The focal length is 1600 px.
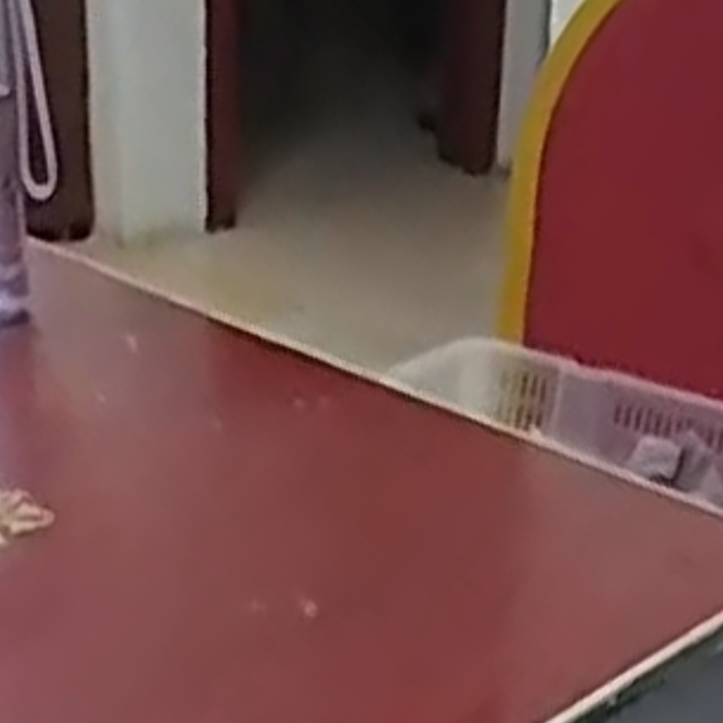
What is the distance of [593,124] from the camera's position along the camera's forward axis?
4.775 feet

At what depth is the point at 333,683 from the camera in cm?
47.8

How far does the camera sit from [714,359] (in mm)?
1607

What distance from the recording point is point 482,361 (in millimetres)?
1277

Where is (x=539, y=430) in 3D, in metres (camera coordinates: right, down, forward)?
(0.146, 0.056, 1.302)

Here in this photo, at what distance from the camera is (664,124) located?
138.0 cm

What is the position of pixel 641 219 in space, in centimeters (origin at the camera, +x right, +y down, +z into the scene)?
(26.5, -13.5, 150.6)

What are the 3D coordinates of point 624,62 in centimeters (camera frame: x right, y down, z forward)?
(22.4, -25.5, 136.1)

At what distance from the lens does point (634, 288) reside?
1.591 metres

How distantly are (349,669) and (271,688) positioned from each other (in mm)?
32

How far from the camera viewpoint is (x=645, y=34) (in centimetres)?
131.5

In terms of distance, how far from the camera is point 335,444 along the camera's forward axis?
629mm

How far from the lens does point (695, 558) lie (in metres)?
0.567

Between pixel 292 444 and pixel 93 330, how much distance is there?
0.575ft

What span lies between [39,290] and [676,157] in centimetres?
76.5

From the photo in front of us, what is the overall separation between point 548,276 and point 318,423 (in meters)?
1.072
